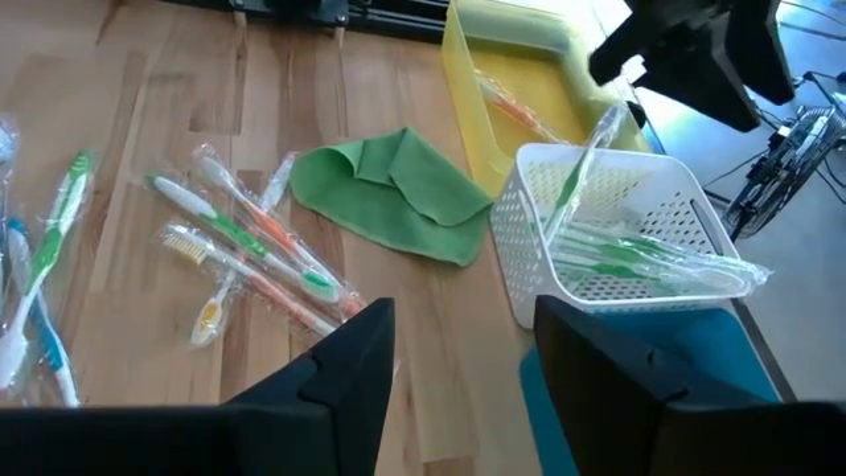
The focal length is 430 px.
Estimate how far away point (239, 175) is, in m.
0.369
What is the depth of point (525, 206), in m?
0.341
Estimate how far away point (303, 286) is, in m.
0.329
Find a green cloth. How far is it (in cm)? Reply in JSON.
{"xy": [380, 184], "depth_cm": 40.1}
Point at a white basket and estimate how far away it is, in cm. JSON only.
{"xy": [644, 193], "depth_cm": 44.4}
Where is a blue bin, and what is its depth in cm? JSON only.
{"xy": [701, 336], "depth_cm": 37.4}
